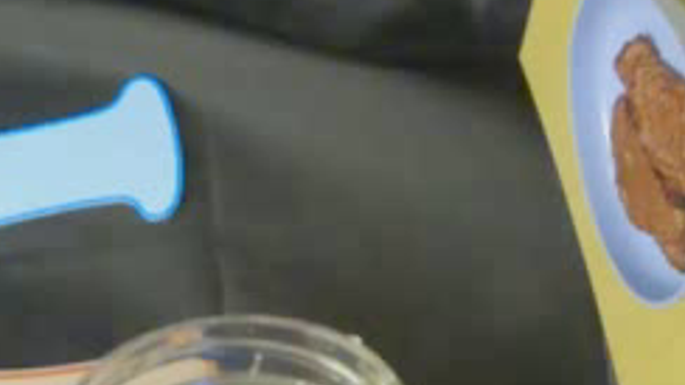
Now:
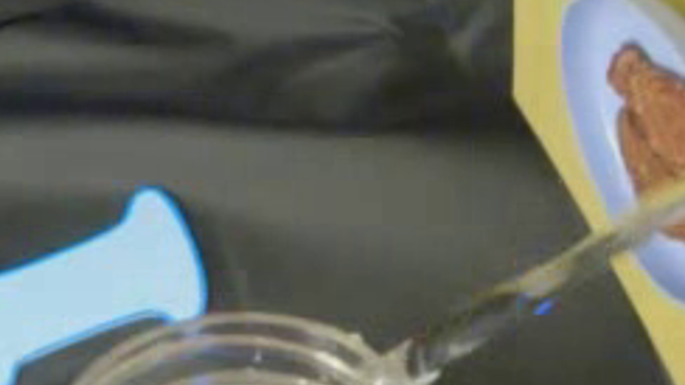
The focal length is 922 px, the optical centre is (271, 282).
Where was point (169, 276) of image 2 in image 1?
[149, 167]
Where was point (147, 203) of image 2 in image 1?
[139, 92]
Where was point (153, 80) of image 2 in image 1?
out of view
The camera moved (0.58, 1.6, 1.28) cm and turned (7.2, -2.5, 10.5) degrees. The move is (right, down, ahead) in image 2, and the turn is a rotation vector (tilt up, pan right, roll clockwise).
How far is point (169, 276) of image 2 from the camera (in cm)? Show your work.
In image 1: (149, 167)
Lens distortion: too large to triangulate
Depth ≈ 93.5 cm
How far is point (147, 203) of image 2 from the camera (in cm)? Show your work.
In image 1: (139, 92)
Lens distortion: too large to triangulate
Depth ≈ 98.8 cm
